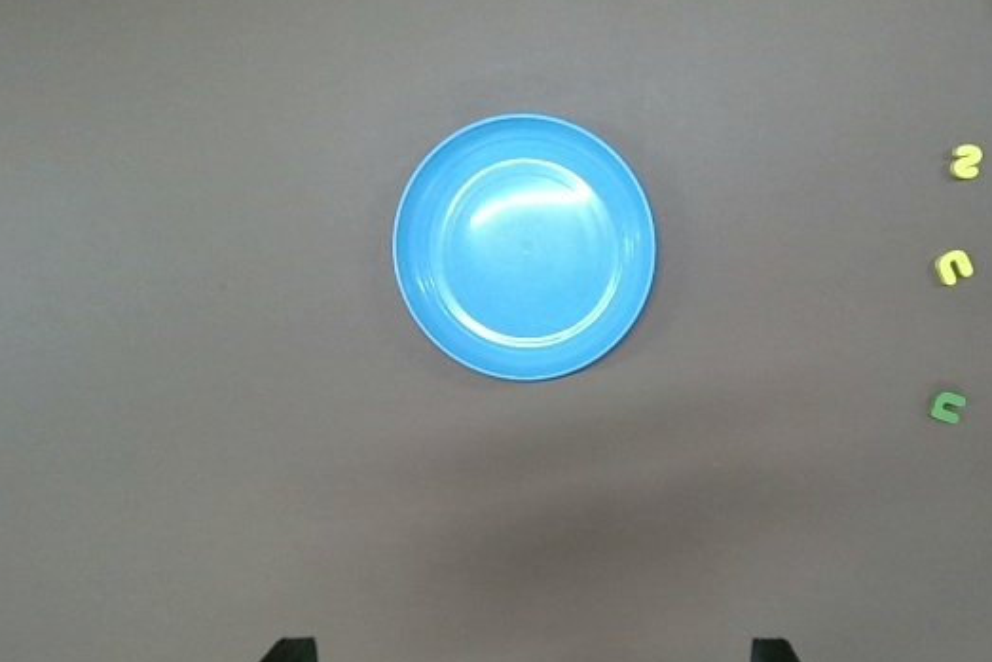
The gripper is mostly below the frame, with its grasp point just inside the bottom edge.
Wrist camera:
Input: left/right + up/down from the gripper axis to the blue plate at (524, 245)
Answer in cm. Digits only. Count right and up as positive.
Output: -3.5, 12.7
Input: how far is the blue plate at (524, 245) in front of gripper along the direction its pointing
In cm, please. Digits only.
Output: 41.6
